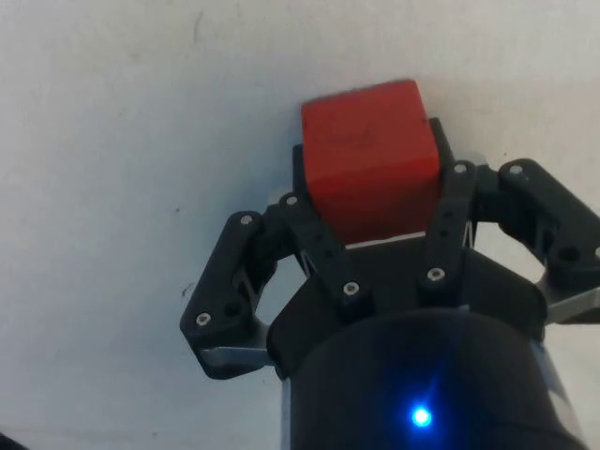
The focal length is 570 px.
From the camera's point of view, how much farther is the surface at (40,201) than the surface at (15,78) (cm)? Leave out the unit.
5.2

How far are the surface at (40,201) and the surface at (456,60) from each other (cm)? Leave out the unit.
21.0

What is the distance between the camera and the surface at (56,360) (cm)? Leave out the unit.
40.4

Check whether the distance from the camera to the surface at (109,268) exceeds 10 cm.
yes

